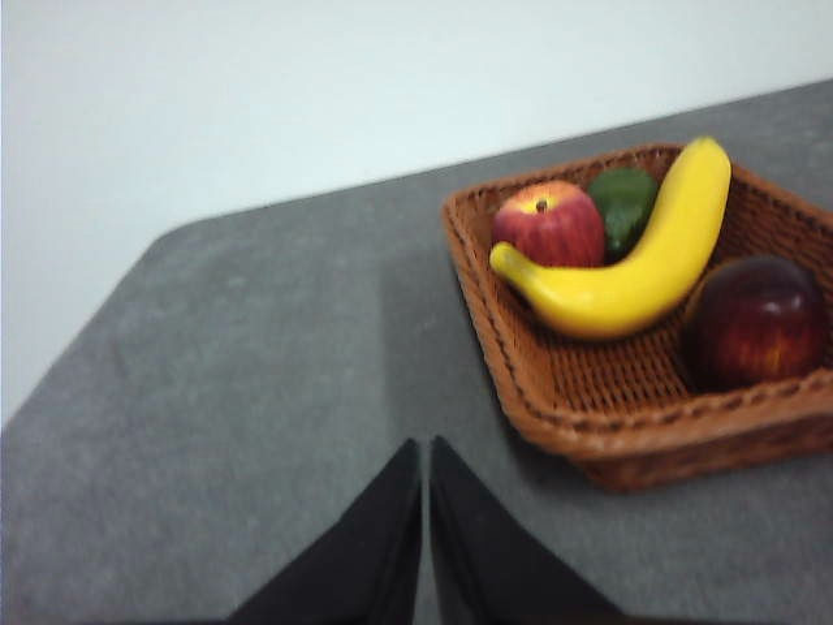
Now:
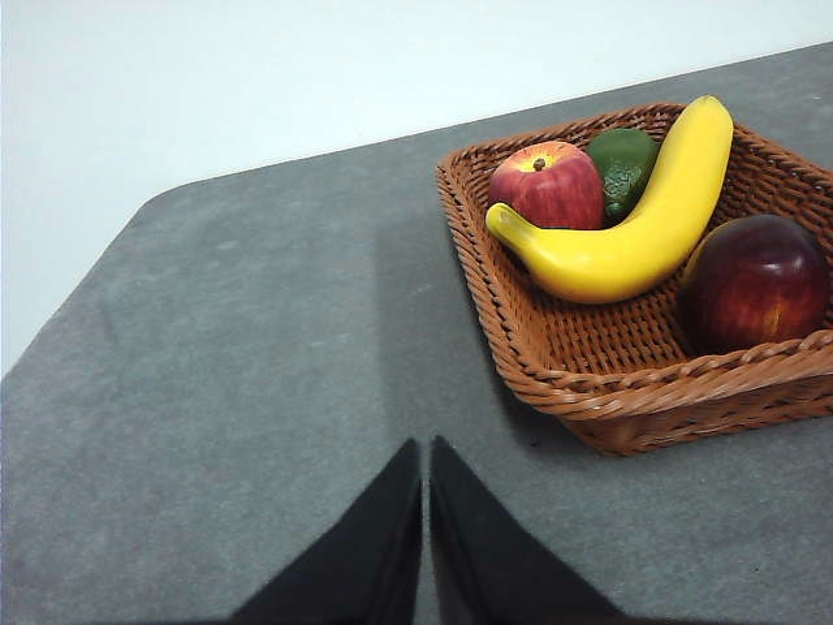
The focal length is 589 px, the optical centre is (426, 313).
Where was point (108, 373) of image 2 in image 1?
[118, 408]
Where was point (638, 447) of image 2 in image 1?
[643, 484]
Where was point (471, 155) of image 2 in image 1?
[475, 195]
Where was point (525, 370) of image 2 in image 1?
[529, 409]
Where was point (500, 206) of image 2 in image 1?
[503, 246]
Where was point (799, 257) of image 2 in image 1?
[798, 297]
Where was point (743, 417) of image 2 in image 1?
[747, 454]
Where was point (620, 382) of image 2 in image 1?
[623, 422]
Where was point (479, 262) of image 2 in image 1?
[483, 301]
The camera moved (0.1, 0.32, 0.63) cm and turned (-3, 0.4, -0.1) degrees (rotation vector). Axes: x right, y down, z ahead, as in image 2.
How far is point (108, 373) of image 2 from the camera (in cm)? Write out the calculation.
Match in image 1: (118, 408)
Lens distortion: small
With the camera's turn undone = (118, 408) rotated by (3, -0.4, 0.1) degrees = (115, 376)
Parallax in x = 115 - 108 = 7 px, too small to triangulate
Depth: about 39.2 cm
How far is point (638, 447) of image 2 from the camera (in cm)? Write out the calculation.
Match in image 1: (643, 484)
Lens distortion: small
With the camera's turn undone = (643, 484) rotated by (3, -0.4, 0.1) degrees = (635, 451)
Parallax in y = 451 - 447 = 4 px, too small to triangulate
Depth: about 25.0 cm
